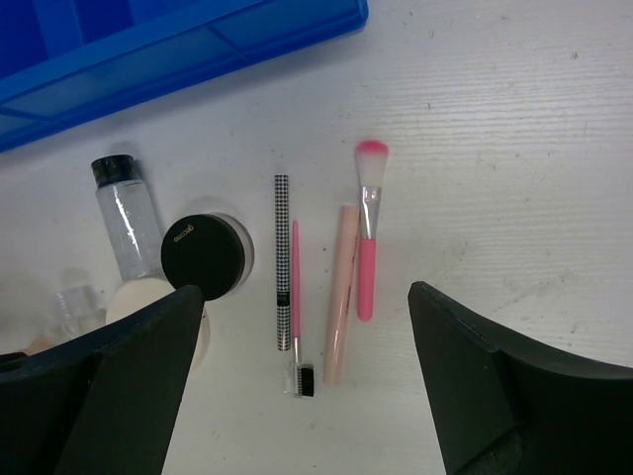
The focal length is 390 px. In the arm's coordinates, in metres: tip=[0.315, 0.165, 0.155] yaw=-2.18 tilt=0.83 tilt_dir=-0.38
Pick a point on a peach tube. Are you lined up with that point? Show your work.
Peach tube: pixel (341, 292)
Spot straight below the gripper: (355, 254)
Gap right in the image ≈ -0.010 m
Gap up in the image ≈ -0.026 m
Image right, in the arm's axes = (cos(yaw), sin(yaw)) = (cos(-2.18), sin(-2.18)) = (-0.572, -0.820)
Image up, in the arm's axes = (-sin(yaw), cos(yaw)) = (0.820, -0.572)
Move = gap right * image right + gap up * image up = -0.010 * (-0.572, -0.820) + (-0.026) * (0.820, -0.572) = (-0.016, 0.023) m
New position = tip + move = (0.315, 0.165) + (-0.016, 0.023) = (0.299, 0.188) m
Distance to move = sqrt((-0.016)^2 + 0.023^2) = 0.028 m
Lined up (within 0.02 m)? 0.028 >= 0.02, so no
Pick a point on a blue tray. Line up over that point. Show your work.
Blue tray: pixel (148, 49)
Spot straight below the gripper: (355, 254)
Gap right in the image ≈ -0.103 m
Gap up in the image ≈ 0.122 m
Image right, in the arm's axes = (cos(yaw), sin(yaw)) = (cos(-2.18), sin(-2.18)) = (-0.572, -0.820)
Image up, in the arm's axes = (-sin(yaw), cos(yaw)) = (0.820, -0.572)
Move = gap right * image right + gap up * image up = -0.103 * (-0.572, -0.820) + 0.122 * (0.820, -0.572) = (0.159, 0.015) m
New position = tip + move = (0.315, 0.165) + (0.159, 0.015) = (0.474, 0.180) m
Distance to move = sqrt(0.159^2 + 0.015^2) = 0.160 m
Already lined up (within 0.02 m)? 0.160 >= 0.02, so no
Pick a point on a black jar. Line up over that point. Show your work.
Black jar: pixel (203, 257)
Spot straight below the gripper: (355, 254)
Gap right in the image ≈ -0.103 m
Gap up in the image ≈ 0.000 m
Image right, in the arm's axes = (cos(yaw), sin(yaw)) = (cos(-2.18), sin(-2.18)) = (-0.572, -0.820)
Image up, in the arm's axes = (-sin(yaw), cos(yaw)) = (0.820, -0.572)
Move = gap right * image right + gap up * image up = -0.103 * (-0.572, -0.820) + 0.000 * (0.820, -0.572) = (0.059, 0.084) m
New position = tip + move = (0.315, 0.165) + (0.059, 0.084) = (0.374, 0.249) m
Distance to move = sqrt(0.059^2 + 0.084^2) = 0.103 m
Already lined up (within 0.02 m)? 0.103 >= 0.02, so no
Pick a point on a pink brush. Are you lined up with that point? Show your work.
Pink brush: pixel (368, 233)
Spot straight below the gripper: (355, 254)
Gap right in the image ≈ 0.009 m
Gap up in the image ≈ 0.015 m
Image right, in the arm's axes = (cos(yaw), sin(yaw)) = (cos(-2.18), sin(-2.18)) = (-0.572, -0.820)
Image up, in the arm's axes = (-sin(yaw), cos(yaw)) = (0.820, -0.572)
Move = gap right * image right + gap up * image up = 0.009 * (-0.572, -0.820) + 0.015 * (0.820, -0.572) = (0.007, -0.016) m
New position = tip + move = (0.315, 0.165) + (0.007, -0.016) = (0.322, 0.149) m
Distance to move = sqrt(0.007^2 + (-0.016)^2) = 0.017 m
Lined up (within 0.02 m)? 0.017 < 0.02, so yes
